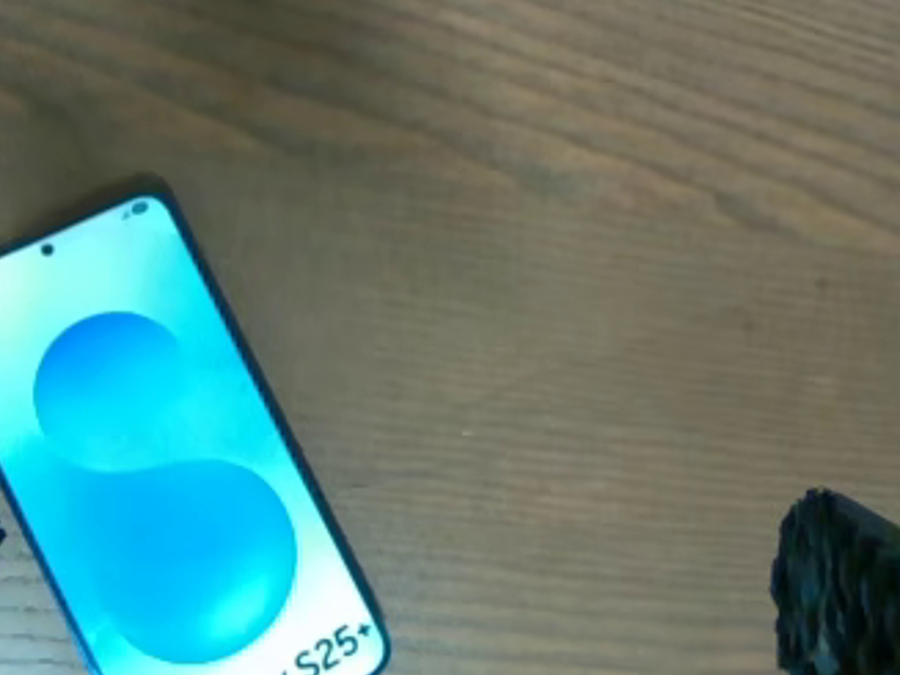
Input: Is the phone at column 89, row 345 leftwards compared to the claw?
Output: Yes.
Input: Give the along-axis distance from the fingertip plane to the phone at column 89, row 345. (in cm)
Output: Roughly 14.1 cm.
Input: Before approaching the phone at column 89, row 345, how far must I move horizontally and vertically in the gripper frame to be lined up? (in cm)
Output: Left 8.2 cm, then down 6.9 cm.
